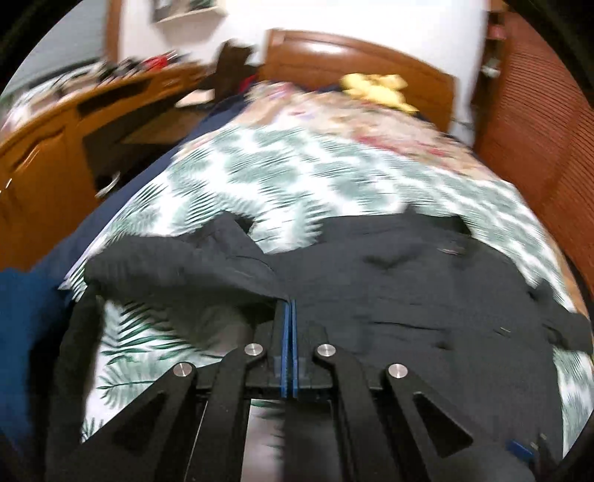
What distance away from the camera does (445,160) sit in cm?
74.3

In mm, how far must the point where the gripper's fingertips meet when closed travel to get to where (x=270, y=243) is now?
157

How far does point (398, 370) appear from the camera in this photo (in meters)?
0.065

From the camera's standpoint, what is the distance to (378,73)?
41.58 inches

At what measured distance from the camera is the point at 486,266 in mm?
302

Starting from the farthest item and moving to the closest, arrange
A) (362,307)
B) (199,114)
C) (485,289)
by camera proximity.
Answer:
1. (199,114)
2. (485,289)
3. (362,307)

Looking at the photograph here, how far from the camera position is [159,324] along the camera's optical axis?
19.0 centimetres

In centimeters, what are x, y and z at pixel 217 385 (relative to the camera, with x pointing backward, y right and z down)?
(-6.0, -2.3, 4.2)

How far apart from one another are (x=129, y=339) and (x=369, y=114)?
125.5 centimetres

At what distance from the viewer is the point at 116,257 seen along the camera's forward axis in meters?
0.163

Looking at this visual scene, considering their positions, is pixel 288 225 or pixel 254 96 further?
pixel 254 96

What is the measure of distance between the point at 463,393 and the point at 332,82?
5.106ft

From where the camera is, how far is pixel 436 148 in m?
0.842

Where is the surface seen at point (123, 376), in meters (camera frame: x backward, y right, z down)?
(-0.145, -0.156, 0.116)

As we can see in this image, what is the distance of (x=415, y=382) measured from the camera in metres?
0.058

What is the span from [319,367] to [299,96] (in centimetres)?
126.6

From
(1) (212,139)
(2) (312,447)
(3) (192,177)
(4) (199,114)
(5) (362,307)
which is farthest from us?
(4) (199,114)

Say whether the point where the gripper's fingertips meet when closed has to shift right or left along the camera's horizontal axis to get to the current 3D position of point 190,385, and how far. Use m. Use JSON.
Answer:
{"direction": "left", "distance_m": 0.033}

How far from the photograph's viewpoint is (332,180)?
417 millimetres

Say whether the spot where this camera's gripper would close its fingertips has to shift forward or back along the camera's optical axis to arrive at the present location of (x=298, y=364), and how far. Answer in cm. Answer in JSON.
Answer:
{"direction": "back", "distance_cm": 5.5}

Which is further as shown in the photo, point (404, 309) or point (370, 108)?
point (370, 108)

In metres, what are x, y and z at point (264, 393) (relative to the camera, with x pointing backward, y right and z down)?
(-0.066, -0.009, 0.047)

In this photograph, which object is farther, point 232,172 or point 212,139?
point 212,139

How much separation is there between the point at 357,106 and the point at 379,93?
0.229 metres

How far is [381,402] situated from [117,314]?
0.252 meters

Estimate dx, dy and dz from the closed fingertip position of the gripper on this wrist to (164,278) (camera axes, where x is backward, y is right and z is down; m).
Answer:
(-0.027, -0.099, -0.014)

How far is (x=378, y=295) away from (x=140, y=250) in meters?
0.239
